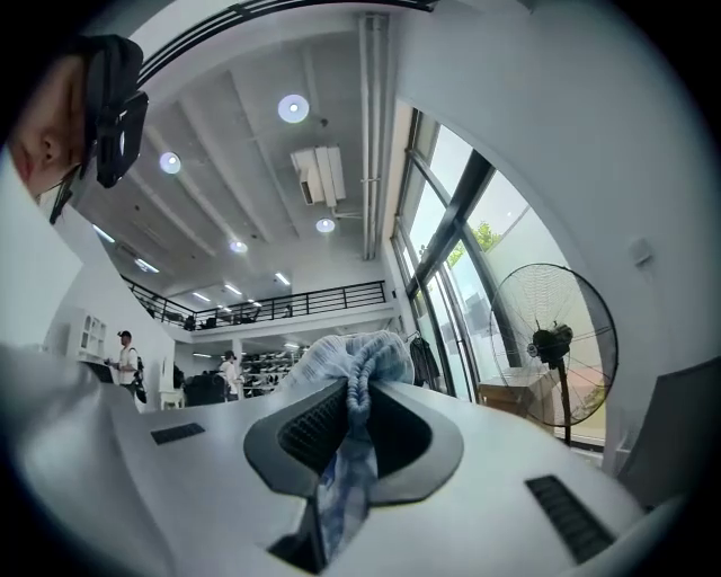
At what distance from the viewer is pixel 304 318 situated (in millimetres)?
5003

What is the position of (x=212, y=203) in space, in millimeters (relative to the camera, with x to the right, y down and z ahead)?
(-4452, -2716, 3794)

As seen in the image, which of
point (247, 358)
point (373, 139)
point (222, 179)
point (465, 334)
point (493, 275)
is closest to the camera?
point (493, 275)

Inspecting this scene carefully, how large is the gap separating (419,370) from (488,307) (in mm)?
1584

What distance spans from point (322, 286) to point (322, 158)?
3.760m

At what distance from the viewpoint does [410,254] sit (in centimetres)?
364.9

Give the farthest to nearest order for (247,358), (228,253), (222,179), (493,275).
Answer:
1. (228,253)
2. (247,358)
3. (222,179)
4. (493,275)

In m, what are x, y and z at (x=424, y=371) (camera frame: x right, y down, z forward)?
(1.075, 1.314, 2.637)

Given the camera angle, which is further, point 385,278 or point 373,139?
point 385,278

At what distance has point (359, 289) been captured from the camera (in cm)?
563.1

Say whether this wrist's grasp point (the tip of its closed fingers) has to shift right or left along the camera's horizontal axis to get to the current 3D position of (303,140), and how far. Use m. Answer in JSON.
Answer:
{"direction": "left", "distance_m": 1.322}

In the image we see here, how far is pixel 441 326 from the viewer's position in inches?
111.89

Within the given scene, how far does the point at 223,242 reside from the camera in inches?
203.60

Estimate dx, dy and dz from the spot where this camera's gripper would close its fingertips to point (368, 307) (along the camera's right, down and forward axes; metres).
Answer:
(0.261, 0.357, 5.026)

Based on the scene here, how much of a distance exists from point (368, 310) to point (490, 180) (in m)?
4.303

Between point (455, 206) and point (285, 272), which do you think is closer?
point (455, 206)

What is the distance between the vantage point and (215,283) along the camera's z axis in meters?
5.437

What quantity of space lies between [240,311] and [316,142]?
18.863ft

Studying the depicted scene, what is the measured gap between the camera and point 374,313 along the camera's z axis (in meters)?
5.112

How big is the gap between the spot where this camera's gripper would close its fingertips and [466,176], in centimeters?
221.0

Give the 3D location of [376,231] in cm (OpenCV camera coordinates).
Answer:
(50.1, -191.3, 504.8)

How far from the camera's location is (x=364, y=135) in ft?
8.140

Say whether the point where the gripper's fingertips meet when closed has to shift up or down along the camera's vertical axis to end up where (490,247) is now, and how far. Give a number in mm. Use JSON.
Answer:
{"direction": "up", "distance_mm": 542}

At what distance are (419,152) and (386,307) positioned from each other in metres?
3.989

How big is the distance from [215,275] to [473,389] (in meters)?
8.349

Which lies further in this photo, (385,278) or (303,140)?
(385,278)

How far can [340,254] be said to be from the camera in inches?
239.01
